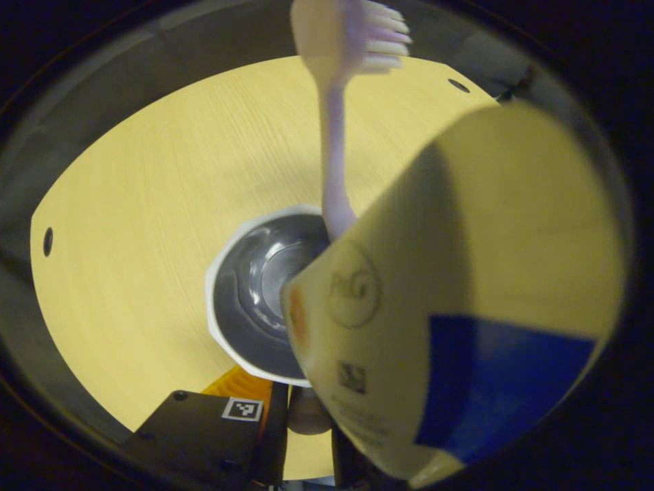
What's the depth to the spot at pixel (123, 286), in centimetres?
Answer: 18cm.
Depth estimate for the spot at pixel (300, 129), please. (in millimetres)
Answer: 222mm.
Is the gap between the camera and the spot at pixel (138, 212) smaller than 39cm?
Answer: Yes.
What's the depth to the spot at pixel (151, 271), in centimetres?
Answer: 19cm.
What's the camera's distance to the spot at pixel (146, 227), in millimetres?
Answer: 196mm.
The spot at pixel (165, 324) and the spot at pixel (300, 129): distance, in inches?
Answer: 12in.
